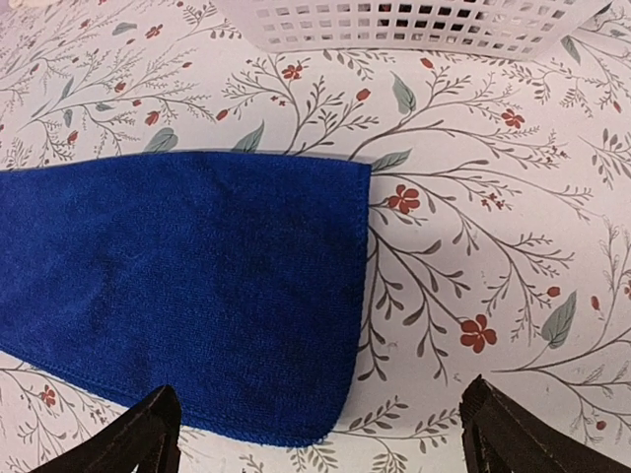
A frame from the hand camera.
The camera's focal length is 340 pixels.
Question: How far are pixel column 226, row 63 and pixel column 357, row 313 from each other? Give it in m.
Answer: roughly 0.178 m

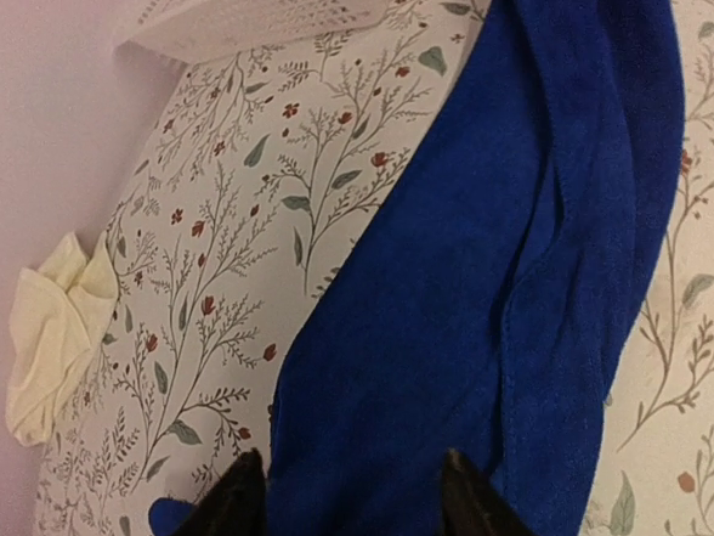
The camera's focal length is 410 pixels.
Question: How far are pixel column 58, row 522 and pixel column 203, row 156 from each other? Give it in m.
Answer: roughly 0.446 m

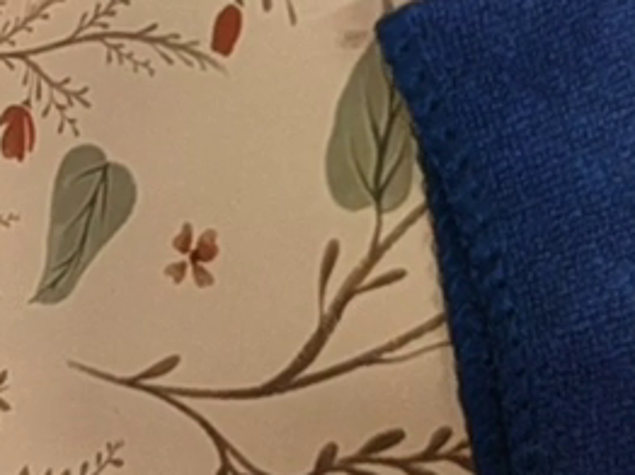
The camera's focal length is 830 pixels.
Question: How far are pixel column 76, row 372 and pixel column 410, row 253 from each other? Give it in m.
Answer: roughly 0.070 m

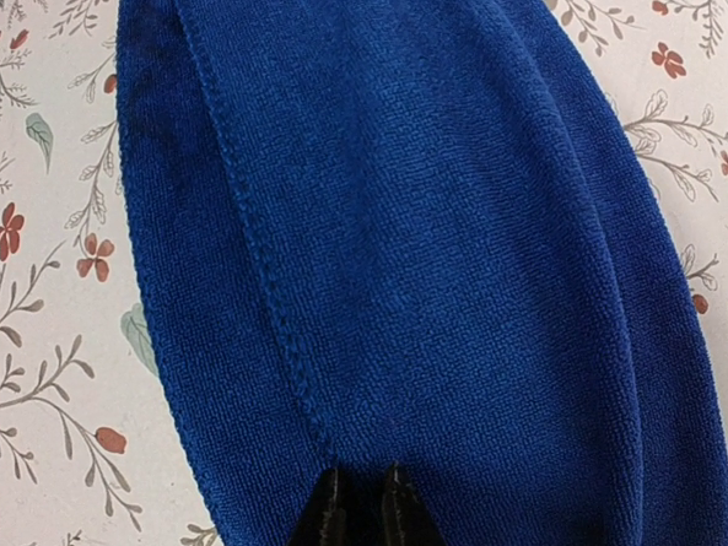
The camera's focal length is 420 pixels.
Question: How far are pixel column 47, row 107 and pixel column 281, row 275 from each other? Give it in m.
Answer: roughly 0.116 m

